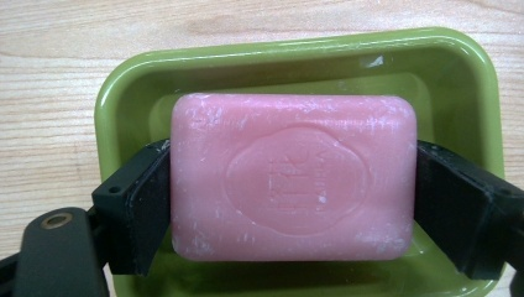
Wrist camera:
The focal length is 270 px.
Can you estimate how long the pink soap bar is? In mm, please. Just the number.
69
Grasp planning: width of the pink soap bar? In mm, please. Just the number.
46
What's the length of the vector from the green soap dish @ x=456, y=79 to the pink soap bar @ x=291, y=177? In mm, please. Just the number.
69
